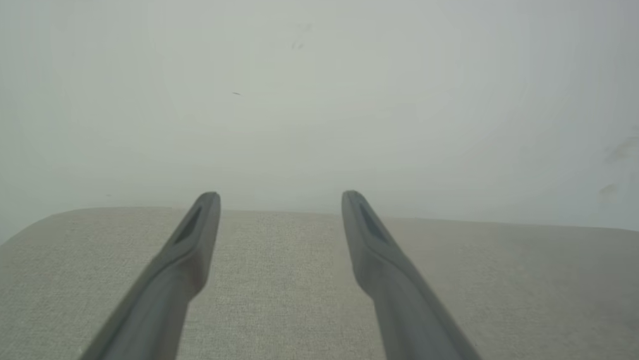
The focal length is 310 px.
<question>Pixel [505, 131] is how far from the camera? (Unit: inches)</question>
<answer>25.7</answer>
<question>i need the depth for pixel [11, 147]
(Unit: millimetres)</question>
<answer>565</answer>
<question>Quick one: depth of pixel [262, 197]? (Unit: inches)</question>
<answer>25.9</answer>
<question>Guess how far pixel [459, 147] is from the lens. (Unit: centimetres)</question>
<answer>65.8</answer>
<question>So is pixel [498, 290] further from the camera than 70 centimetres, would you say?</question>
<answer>nope</answer>
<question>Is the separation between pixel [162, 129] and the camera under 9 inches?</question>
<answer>nope</answer>
